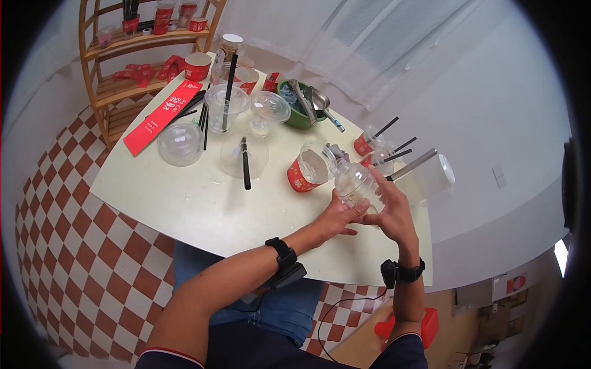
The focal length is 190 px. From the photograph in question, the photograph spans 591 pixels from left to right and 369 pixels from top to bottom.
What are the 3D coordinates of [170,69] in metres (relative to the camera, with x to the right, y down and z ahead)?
(-0.693, -0.688, 0.790)

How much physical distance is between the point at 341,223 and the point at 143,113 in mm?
500

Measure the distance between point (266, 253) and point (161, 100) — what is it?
0.429 metres

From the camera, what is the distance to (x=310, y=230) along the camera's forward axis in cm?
33.6

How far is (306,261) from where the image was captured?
385mm

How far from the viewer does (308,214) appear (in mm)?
439

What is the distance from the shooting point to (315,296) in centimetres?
58.0

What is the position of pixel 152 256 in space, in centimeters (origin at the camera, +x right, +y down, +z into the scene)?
(-75.2, 38.7, 79.0)

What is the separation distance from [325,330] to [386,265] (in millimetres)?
1099

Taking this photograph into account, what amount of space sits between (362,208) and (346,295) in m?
1.236

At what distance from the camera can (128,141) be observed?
0.942ft

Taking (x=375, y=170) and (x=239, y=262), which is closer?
(x=239, y=262)

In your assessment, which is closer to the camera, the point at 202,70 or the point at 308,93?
the point at 202,70

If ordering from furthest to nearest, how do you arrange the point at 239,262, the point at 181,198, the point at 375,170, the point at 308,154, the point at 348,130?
the point at 348,130, the point at 308,154, the point at 375,170, the point at 181,198, the point at 239,262

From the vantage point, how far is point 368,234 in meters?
0.492

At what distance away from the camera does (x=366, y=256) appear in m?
0.460

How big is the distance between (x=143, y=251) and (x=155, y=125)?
83.7 centimetres

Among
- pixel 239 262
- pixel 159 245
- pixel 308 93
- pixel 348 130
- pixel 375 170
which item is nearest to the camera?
pixel 239 262

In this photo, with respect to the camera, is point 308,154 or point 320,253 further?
point 308,154

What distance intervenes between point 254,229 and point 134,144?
12.43 inches

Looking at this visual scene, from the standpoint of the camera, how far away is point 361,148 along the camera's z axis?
24.58 inches

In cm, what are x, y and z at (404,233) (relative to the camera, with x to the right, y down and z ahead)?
(21.6, 8.9, 30.1)

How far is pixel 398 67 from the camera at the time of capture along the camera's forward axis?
110.6 centimetres
